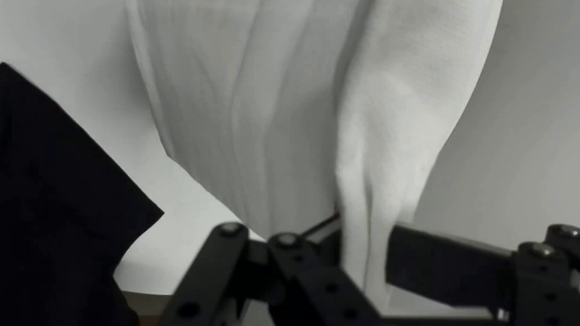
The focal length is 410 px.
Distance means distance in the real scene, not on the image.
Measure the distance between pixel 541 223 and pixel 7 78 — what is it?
891 millimetres

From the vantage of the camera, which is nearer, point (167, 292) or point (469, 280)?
point (469, 280)

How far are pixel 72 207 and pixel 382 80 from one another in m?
0.469

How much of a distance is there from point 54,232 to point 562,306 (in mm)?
518

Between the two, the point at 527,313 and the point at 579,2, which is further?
the point at 579,2

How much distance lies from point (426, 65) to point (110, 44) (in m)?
0.425

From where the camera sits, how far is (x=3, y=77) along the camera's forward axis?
1.409ft

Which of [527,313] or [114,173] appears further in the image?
[114,173]

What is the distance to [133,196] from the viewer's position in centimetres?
54.7

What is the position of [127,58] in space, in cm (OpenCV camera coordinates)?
(-19.1, -12.3, 48.8)

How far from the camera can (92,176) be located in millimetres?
508

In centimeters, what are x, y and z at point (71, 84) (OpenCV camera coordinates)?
(-24.8, -8.9, 47.0)

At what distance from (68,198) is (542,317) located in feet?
1.707

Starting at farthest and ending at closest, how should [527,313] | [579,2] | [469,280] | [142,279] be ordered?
[579,2]
[142,279]
[469,280]
[527,313]

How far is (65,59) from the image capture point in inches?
18.09

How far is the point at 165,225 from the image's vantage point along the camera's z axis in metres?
0.594

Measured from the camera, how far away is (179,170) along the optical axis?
0.572 metres

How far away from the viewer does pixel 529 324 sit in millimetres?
82

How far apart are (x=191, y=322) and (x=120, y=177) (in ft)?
1.578

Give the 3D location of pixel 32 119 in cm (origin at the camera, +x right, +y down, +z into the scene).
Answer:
(-28.2, -4.8, 45.3)

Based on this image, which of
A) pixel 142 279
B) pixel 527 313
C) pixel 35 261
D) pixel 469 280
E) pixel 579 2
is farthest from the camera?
pixel 579 2

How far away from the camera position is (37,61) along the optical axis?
0.448m

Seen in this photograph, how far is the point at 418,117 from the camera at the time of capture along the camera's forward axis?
5.90 inches
